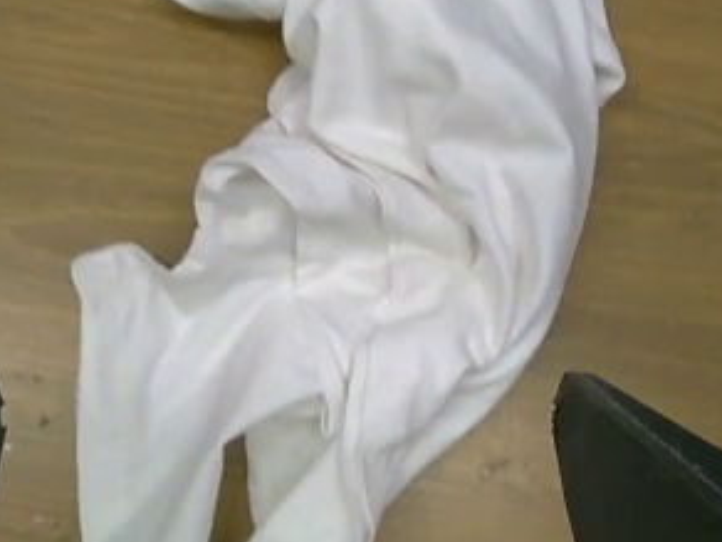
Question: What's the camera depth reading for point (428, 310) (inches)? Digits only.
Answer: 15.4

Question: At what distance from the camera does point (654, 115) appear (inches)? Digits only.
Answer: 17.6

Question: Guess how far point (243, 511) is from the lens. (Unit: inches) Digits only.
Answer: 16.0

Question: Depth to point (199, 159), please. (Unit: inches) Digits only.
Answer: 16.9

